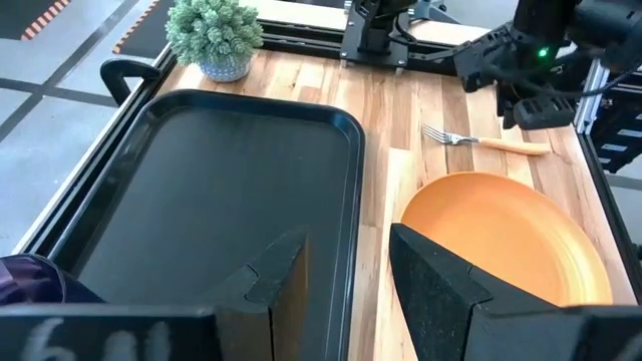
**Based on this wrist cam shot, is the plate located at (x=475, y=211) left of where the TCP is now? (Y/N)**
N

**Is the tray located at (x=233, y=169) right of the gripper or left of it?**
left

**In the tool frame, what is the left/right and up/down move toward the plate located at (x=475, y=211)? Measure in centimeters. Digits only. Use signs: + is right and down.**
(20.8, 14.1)

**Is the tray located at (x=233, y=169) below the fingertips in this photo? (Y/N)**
N

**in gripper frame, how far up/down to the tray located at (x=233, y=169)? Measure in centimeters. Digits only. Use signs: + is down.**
9.2

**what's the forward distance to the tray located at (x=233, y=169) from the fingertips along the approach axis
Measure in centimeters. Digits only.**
36.8

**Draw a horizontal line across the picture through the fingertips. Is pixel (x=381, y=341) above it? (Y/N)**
N

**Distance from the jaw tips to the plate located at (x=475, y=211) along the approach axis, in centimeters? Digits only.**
32.7

